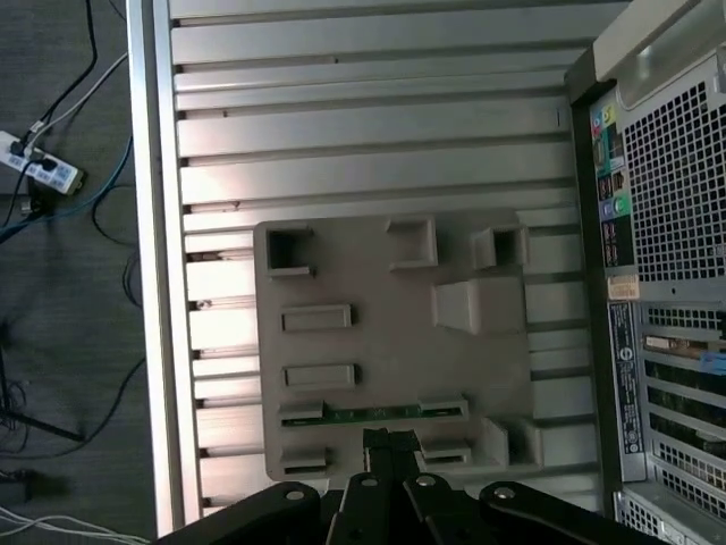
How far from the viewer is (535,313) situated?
372 mm

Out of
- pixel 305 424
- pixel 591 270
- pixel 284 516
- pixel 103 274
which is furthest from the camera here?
pixel 103 274

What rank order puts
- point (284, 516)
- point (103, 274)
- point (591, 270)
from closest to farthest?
point (284, 516) → point (591, 270) → point (103, 274)

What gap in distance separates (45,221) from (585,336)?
133.8 cm

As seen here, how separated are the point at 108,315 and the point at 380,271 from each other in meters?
1.083

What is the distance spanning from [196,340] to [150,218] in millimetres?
107

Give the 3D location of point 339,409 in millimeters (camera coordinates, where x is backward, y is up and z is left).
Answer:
(-357, -103, 17)

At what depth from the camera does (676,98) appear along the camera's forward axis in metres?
0.268

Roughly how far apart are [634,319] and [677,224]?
10.2 centimetres

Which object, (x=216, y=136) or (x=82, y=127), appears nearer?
(x=216, y=136)

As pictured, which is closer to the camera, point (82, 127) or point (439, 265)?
point (439, 265)

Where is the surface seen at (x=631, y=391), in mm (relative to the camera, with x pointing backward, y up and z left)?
(-353, -89, -214)

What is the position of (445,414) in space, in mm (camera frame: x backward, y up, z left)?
(-339, -102, -63)

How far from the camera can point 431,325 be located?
363 millimetres

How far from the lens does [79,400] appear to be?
118.0 centimetres

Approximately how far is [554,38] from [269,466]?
16.86 inches

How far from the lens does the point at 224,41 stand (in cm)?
37.6

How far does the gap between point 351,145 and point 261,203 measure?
89mm

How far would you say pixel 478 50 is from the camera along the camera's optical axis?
380 millimetres

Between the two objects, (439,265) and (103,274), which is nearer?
(439,265)

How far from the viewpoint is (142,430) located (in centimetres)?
118.0

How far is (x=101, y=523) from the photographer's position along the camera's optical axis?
46.08 inches

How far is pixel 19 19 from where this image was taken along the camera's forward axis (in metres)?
1.229
